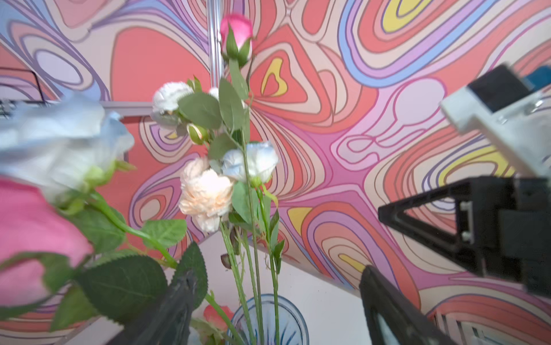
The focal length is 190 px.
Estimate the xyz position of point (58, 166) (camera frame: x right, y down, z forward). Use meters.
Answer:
(-0.125, -0.002, 0.110)

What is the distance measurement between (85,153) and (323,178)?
20.15 inches

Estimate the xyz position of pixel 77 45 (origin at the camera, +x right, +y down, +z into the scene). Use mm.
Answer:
(-408, -235, 390)

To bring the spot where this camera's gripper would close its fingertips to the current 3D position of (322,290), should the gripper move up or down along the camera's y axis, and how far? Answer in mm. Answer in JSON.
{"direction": "down", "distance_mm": 270}

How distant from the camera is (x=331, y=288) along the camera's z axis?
0.554m

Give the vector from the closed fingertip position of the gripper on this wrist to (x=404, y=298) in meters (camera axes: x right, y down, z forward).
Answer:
(0.049, -0.006, -0.022)

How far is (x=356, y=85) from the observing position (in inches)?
18.09

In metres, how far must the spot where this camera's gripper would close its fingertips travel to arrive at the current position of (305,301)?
0.509

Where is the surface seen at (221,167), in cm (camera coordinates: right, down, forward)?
(-7.4, -0.3, 25.4)

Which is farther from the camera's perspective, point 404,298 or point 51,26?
point 51,26

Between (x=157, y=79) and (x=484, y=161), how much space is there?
0.783 meters

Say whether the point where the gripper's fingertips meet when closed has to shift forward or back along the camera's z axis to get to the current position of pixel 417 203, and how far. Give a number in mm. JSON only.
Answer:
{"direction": "forward", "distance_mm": 78}

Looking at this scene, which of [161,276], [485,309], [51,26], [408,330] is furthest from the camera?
[485,309]

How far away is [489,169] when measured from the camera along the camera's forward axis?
382 mm

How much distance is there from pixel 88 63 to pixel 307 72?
0.493 meters

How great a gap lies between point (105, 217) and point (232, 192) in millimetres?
126

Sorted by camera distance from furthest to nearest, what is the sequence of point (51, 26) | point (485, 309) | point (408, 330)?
point (485, 309), point (51, 26), point (408, 330)

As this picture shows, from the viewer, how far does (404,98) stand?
42.0 cm

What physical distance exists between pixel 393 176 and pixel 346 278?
13.59 inches

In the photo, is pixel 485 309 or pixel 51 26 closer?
pixel 51 26

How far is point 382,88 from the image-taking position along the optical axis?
436mm

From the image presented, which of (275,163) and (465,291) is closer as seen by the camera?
(275,163)

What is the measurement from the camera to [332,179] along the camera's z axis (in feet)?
1.800

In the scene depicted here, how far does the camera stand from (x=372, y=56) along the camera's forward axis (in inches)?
16.95

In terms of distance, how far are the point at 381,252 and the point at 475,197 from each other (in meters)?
0.464

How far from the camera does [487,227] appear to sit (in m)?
0.134

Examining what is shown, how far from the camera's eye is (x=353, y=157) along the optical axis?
0.505 m
